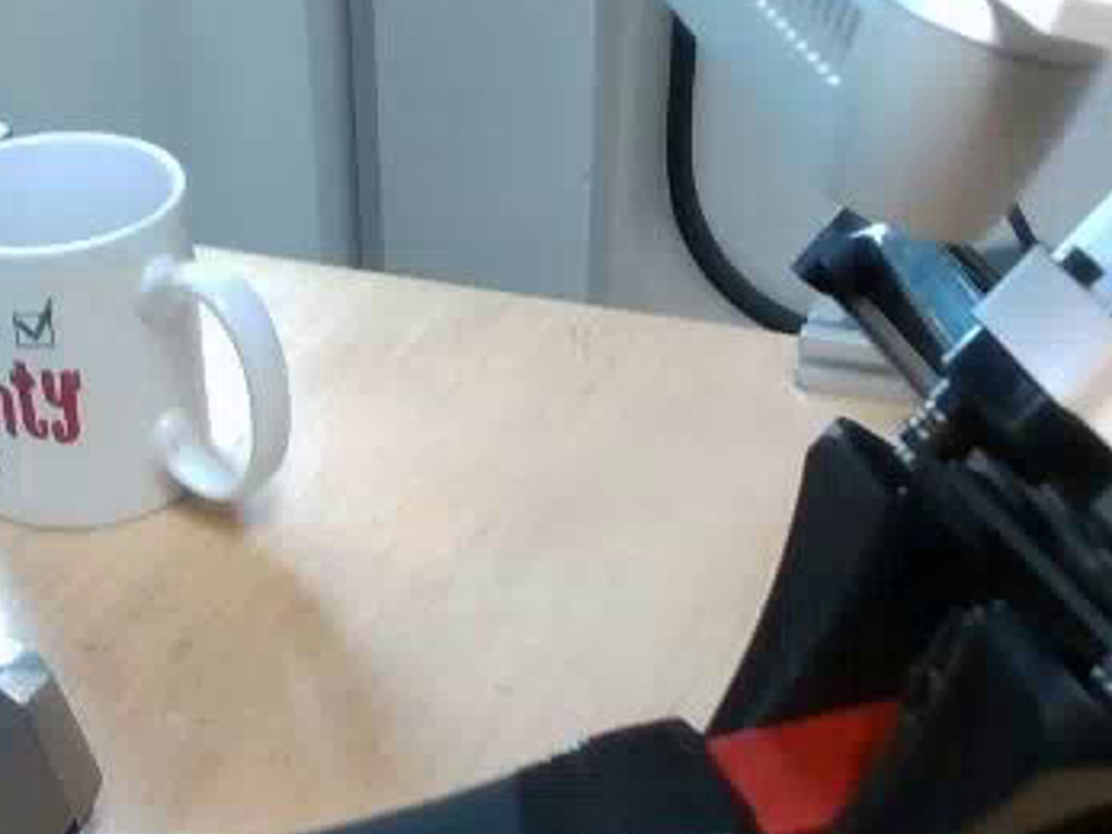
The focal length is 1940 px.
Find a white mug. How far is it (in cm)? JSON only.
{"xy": [68, 287], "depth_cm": 54.2}
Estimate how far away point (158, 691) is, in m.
0.53
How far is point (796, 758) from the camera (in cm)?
26.3
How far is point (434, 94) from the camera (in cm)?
131.4
